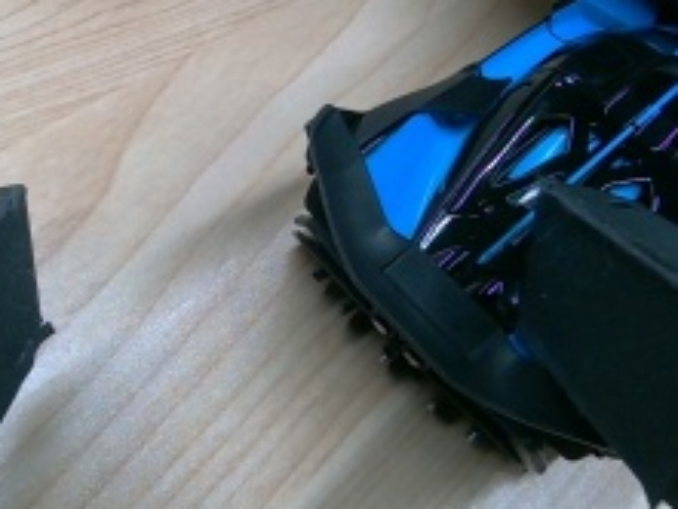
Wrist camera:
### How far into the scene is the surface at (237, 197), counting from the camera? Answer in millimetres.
136 mm.

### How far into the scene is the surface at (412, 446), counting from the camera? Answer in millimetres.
118 mm.

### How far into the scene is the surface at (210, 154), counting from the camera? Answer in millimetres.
140 mm.

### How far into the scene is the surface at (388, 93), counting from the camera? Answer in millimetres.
166 mm.

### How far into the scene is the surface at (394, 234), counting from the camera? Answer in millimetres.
101 mm.

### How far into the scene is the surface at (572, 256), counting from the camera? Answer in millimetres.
94 mm.

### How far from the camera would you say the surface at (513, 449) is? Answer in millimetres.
121 mm.

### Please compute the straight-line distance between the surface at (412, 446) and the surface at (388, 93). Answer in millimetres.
87 mm.

